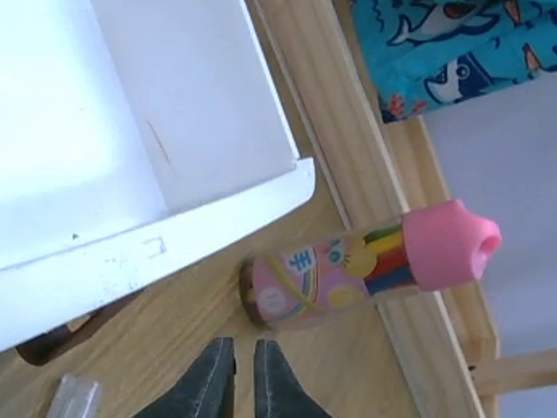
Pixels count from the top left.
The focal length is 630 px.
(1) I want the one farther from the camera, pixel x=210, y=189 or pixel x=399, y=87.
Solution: pixel x=399, y=87
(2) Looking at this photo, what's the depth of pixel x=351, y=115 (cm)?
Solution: 50.5
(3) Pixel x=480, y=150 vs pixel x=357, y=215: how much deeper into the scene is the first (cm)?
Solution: 18.8
